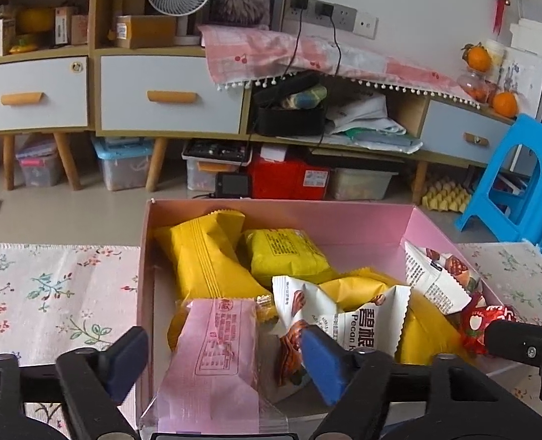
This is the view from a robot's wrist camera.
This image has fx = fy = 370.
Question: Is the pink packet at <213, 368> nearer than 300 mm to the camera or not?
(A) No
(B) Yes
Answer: B

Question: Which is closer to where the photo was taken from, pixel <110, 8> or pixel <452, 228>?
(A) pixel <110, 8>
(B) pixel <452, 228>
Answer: A

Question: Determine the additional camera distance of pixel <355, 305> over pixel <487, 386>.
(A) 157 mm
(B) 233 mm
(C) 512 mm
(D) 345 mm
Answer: A

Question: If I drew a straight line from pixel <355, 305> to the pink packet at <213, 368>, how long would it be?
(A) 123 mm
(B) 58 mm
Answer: A

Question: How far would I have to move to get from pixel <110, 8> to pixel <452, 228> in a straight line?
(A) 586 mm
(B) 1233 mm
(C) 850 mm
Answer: B

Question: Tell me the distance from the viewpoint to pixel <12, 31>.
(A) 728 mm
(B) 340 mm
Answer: A

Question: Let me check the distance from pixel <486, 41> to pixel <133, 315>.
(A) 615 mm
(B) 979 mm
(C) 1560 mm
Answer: C

